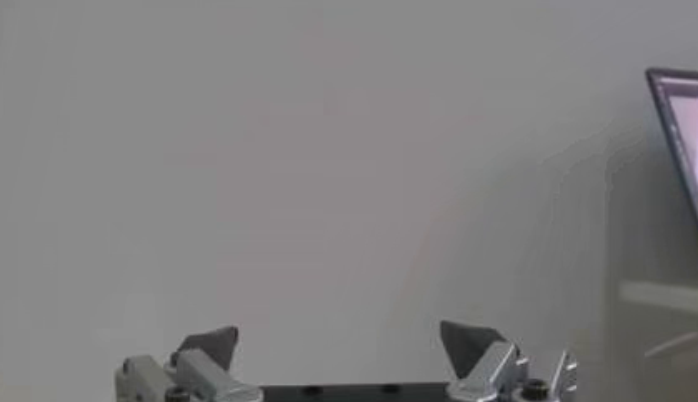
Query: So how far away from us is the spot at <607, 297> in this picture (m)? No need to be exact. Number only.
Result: 0.67
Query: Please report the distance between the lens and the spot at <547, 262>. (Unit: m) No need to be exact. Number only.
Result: 0.66
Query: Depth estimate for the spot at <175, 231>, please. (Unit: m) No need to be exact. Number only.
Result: 0.62
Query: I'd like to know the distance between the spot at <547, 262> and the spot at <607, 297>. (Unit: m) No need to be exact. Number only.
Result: 0.09
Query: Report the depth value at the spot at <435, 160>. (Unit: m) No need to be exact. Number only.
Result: 0.65
